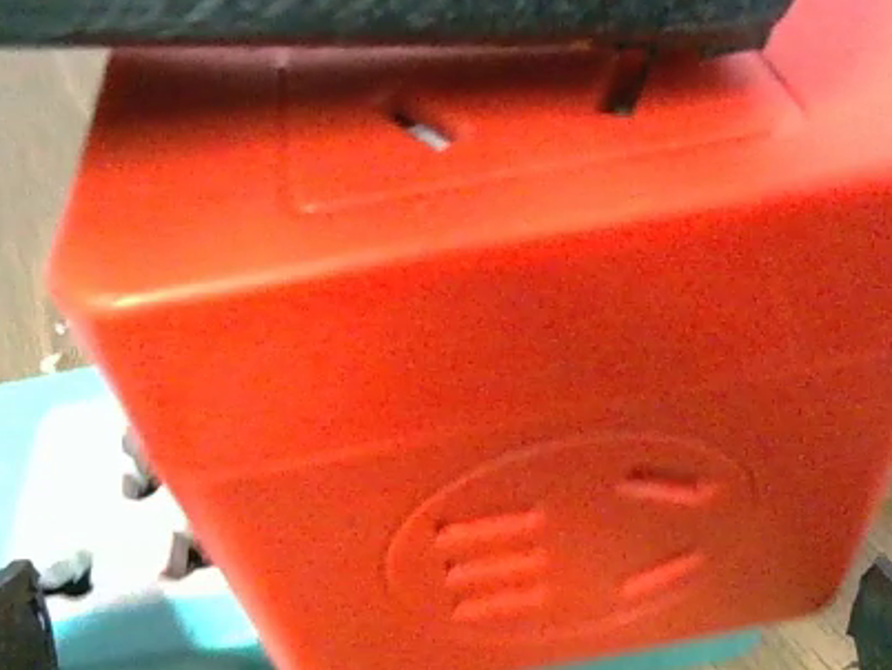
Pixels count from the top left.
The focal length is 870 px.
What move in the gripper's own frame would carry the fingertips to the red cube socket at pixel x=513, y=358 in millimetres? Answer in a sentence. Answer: The end effector reaches the red cube socket at pixel x=513, y=358 with its fingertips after moving 4mm to the right, 47mm up and 25mm back.
